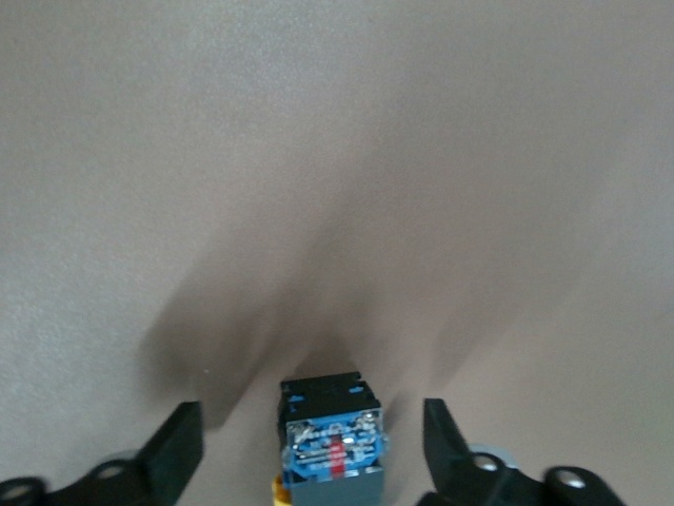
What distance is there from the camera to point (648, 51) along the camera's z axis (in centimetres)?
17.1

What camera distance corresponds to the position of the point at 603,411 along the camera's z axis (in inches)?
7.76

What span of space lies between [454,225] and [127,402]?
0.454 feet

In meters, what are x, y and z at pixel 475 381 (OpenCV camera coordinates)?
(0.059, 0.054, 0.177)

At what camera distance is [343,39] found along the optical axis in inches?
5.57

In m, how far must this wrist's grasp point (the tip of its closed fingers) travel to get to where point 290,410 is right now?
0.03

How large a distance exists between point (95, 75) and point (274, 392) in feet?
0.41

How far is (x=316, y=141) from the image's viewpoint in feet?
0.48

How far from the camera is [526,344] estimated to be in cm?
18.0

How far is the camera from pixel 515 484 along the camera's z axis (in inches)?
4.03

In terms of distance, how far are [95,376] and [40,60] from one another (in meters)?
0.10

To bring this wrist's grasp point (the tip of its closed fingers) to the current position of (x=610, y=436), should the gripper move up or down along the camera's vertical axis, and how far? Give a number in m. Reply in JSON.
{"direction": "down", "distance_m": 0.027}

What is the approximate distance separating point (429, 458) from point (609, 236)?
126 millimetres

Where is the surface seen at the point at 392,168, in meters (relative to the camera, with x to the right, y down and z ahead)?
(0.019, -0.033, 0.153)

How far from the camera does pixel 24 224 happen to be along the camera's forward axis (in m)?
0.13

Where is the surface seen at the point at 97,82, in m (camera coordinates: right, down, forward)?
(-0.076, -0.055, 0.126)

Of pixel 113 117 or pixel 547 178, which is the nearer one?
pixel 113 117

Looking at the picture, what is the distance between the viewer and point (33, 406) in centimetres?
13.7

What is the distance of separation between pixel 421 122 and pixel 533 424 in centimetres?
14.5

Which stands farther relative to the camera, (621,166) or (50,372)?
(621,166)

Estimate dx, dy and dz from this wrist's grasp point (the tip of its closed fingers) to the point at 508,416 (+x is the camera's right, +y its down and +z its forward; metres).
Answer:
(0.086, 0.010, 0.020)

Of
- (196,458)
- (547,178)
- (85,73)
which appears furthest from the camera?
(547,178)

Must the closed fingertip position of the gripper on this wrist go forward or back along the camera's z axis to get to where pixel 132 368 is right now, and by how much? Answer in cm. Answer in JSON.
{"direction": "back", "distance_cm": 2.2}

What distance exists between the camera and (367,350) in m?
0.16

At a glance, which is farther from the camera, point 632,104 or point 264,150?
point 632,104

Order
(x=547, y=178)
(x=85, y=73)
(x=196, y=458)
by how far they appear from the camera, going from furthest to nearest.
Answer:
(x=547, y=178) > (x=196, y=458) > (x=85, y=73)

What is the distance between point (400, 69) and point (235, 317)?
109mm
